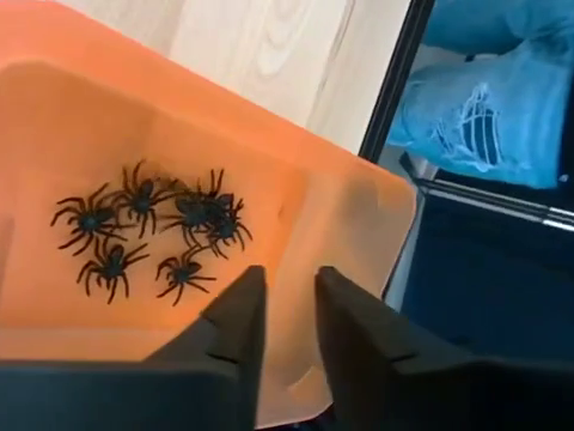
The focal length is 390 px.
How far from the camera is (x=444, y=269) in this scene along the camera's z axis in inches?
70.87

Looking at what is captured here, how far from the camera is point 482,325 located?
1.69 meters

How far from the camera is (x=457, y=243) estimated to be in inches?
68.78

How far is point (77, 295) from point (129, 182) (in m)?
0.06

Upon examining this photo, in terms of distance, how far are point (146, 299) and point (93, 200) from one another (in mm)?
57

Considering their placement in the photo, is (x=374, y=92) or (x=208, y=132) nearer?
(x=208, y=132)

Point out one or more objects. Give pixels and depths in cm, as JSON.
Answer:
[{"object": "orange tray", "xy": [5, 180], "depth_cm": 13.6}]

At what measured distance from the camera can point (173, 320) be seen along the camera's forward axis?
19.8cm

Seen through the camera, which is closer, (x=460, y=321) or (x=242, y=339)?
(x=242, y=339)

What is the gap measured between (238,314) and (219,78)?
136 mm

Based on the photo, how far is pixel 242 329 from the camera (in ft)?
0.22

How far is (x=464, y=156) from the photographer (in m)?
0.62

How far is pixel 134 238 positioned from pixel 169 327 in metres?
0.05

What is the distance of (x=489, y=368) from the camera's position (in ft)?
0.13

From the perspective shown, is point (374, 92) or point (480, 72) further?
point (480, 72)

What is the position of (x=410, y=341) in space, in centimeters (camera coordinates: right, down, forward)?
(2.1, 2.1, 6.7)

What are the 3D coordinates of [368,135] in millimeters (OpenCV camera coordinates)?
(53, -52, 259)

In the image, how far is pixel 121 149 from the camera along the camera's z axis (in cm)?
16.0
